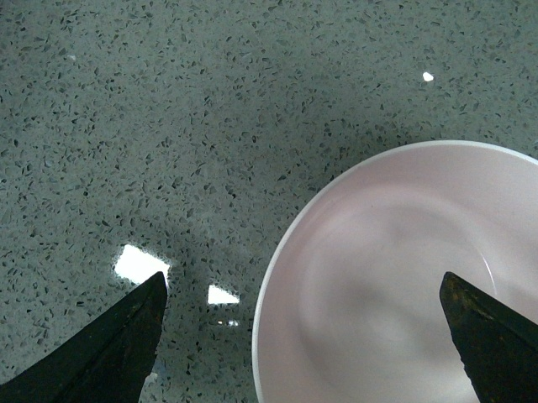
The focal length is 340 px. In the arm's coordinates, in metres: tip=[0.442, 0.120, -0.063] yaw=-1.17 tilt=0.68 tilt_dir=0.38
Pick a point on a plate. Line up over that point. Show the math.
Plate: at (351, 327)
Going straight down, the gripper lands at: (287, 274)
Gap right in the image ≈ 0.026 m
Gap up in the image ≈ -0.022 m
Image right, in the arm's axes = (cos(yaw), sin(yaw)) = (cos(-1.17), sin(-1.17)) = (0.390, -0.921)
Image up, in the arm's axes = (-sin(yaw), cos(yaw)) = (0.921, 0.390)
Move = gap right · image right + gap up · image up = 0.026 · (0.390, -0.921) + (-0.022) · (0.921, 0.390) = (-0.010, -0.033) m
Target = tip + move = (0.442, 0.120) + (-0.010, -0.033) = (0.432, 0.087) m
Distance to move = √((-0.010)² + (-0.033)²) = 0.034 m
Lined up before moving (within 0.02 m)? 0.034 ≥ 0.02, so no
